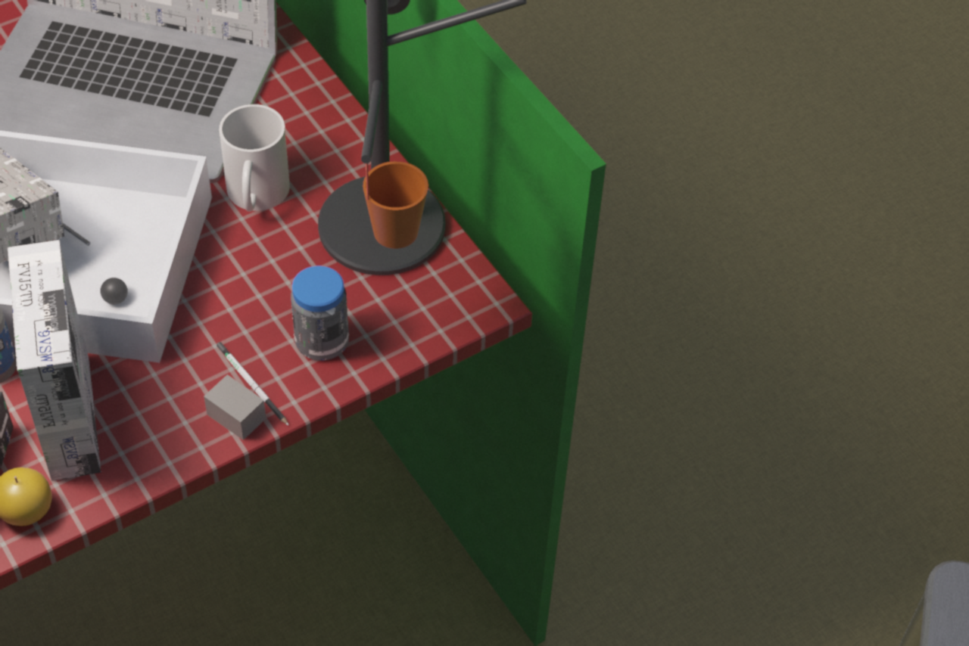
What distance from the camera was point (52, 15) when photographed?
237.2cm

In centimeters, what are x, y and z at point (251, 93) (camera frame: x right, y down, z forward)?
(-30.5, -30.1, 229.5)

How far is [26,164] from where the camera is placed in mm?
2186

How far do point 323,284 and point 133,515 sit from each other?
331 millimetres

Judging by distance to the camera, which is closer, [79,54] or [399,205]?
[399,205]

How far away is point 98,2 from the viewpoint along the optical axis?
7.716 ft

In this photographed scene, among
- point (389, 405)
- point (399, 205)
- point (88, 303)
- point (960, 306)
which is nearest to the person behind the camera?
point (399, 205)

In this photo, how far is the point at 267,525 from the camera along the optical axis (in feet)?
9.73

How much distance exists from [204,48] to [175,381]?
53.9cm

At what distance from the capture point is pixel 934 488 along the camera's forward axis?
3.05m

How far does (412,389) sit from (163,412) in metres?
0.86

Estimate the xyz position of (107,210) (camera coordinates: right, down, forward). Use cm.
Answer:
(-46.9, -14.0, 217.6)

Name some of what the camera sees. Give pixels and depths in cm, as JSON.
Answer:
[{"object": "block", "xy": [235, 407], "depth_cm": 196.1}, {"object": "box", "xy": [53, 360], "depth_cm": 177.9}]

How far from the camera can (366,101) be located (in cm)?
245.3

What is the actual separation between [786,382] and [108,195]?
1.45 m

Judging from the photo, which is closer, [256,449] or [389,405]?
[256,449]

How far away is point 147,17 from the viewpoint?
7.707ft

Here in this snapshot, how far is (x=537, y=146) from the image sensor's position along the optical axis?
2.03 m
